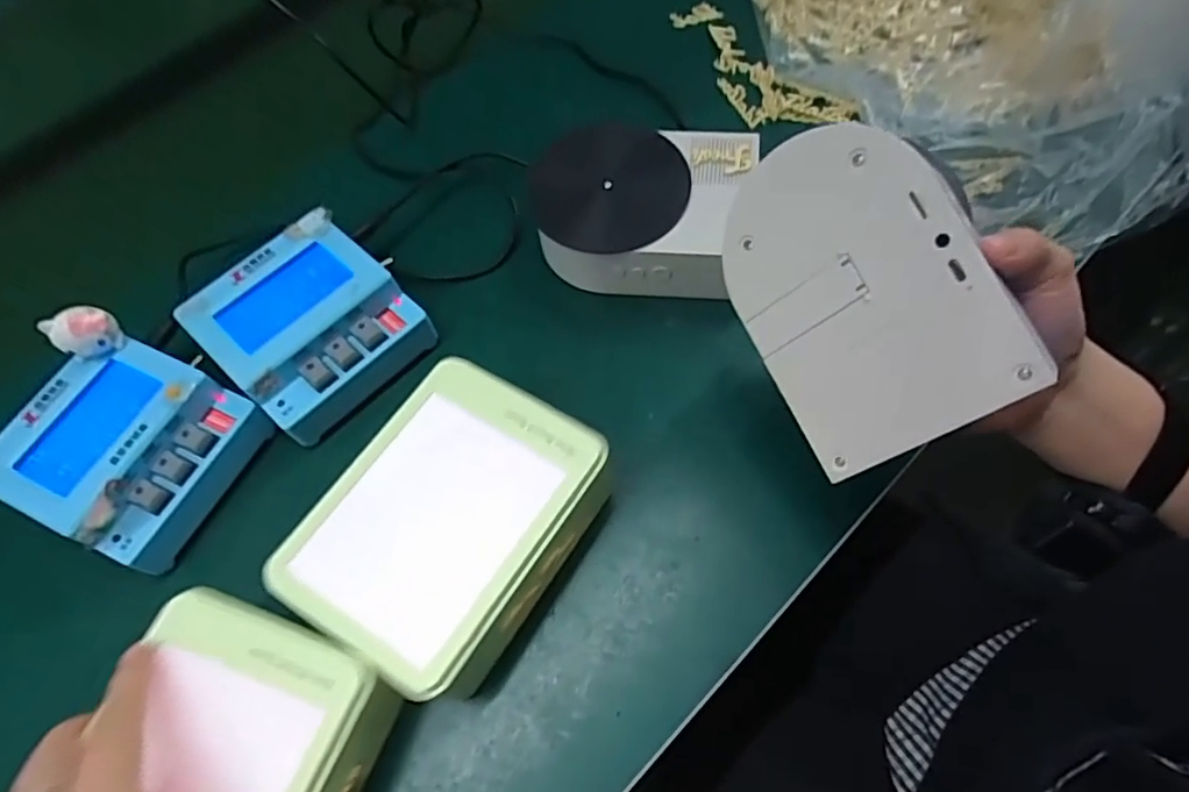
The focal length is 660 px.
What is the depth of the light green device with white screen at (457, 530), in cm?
32.8
